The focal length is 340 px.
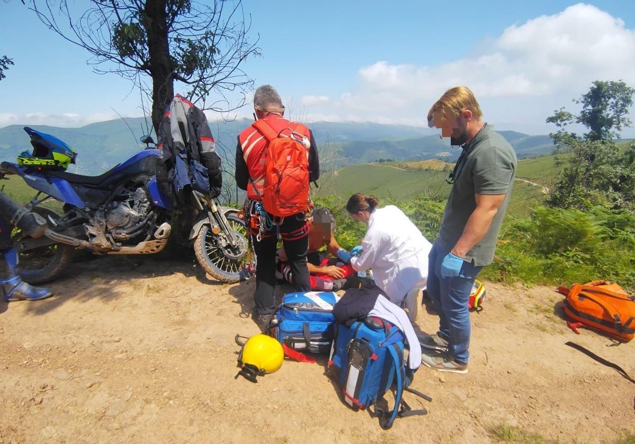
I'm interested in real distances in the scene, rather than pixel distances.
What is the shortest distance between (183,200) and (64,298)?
1.57 meters

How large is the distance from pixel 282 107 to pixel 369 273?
2.18 m

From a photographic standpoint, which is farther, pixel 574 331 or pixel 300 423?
pixel 574 331

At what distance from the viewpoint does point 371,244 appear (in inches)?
127

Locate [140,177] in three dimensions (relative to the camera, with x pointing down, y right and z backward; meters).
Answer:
(-0.50, -2.00, -3.82)

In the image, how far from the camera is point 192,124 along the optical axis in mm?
3707

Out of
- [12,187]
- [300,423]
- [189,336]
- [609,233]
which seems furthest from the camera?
[609,233]

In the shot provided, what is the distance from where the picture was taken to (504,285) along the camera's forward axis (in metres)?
4.71

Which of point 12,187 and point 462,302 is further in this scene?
point 12,187

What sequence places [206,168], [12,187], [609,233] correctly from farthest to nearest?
[609,233] > [12,187] > [206,168]

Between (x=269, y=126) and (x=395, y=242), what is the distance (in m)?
1.57

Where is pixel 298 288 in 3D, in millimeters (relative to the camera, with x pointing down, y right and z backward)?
(675, -191, -3436)

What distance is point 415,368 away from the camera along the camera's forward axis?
8.52 feet

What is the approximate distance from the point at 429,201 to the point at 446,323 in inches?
120

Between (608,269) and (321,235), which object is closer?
(321,235)

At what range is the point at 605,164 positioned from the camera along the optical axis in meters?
16.2

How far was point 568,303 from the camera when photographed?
404 cm

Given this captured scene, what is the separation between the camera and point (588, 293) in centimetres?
387

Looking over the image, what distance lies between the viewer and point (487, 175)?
2252mm

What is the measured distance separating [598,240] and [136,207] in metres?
6.72

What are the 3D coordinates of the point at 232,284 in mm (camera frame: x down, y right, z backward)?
(757, -1034, -4113)

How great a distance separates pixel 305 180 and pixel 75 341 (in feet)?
8.09

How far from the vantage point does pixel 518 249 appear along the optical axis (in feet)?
18.5
